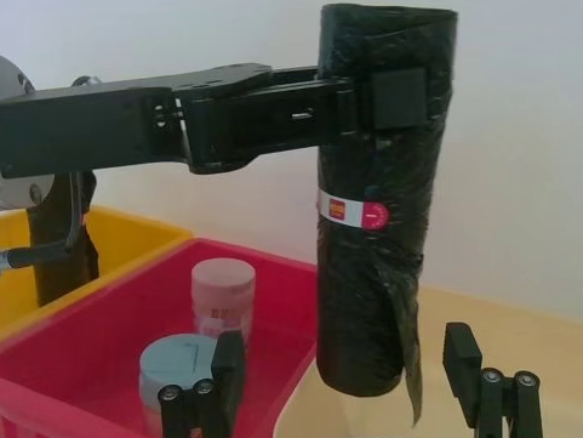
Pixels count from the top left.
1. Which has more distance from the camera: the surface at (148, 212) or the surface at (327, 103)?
surface at (148, 212)
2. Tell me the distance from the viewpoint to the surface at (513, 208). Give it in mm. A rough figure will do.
418
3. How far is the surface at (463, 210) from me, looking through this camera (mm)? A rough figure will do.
437
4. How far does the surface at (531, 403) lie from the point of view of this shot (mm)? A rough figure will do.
133
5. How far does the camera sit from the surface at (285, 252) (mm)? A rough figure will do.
524
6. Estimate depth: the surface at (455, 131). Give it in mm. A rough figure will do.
419
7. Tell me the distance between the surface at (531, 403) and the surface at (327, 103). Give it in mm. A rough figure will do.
108
